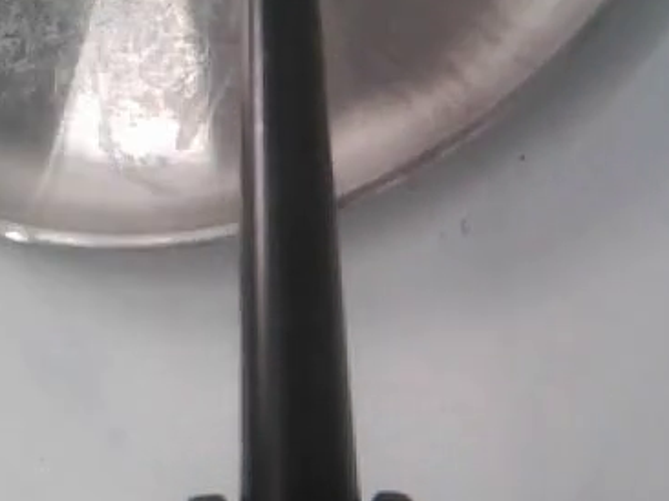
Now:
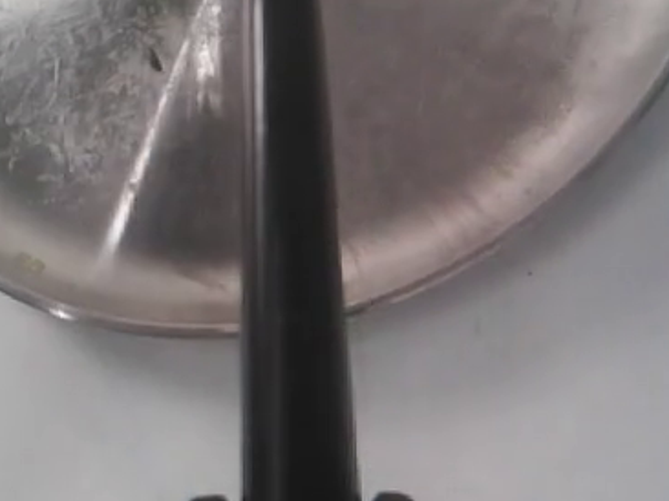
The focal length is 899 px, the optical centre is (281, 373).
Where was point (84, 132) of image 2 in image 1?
[3, 13]
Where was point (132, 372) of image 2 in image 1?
[77, 290]
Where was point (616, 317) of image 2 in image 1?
[623, 201]
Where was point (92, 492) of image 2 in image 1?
[41, 428]
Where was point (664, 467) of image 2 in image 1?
out of view
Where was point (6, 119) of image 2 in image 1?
out of view
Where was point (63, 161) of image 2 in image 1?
out of view
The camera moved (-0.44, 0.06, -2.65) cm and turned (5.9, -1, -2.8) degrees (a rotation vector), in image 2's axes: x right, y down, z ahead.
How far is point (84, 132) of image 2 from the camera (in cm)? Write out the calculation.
Match in image 1: (3, 13)
Lens distortion: small
Without the rotation = (3, 13) rotated by (-5.9, 1, 2.8) degrees = (45, 106)
Disparity in x = 45 − 84 = -39 px
Pixels from centre = 45 − 281 = -236 px
Depth = (focal length × move right − pixels from centre × move ahead) ÷ disparity = (899 × (-0.44) − (-236) × (-2.65)) ÷ (-39) = (-395.56 − 625.4) ÷ (-39) = -1020.96 ÷ (-39) = 26.2 cm
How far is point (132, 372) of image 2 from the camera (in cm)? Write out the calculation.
Match in image 1: (77, 290)
Lens distortion: small
Without the rotation = (77, 290) rotated by (-5.9, 1, 2.8) degrees = (96, 374)
Disparity in x = 96 − 132 = -36 px
Pixels from centre = 96 − 281 = -185 px
Depth = (focal length × move right − pixels from centre × move ahead) ÷ disparity = (899 × (-0.44) − (-185) × (-2.65)) ÷ (-36) = (-395.56 − 490.25) ÷ (-36) = -885.81 ÷ (-36) = 24.6 cm
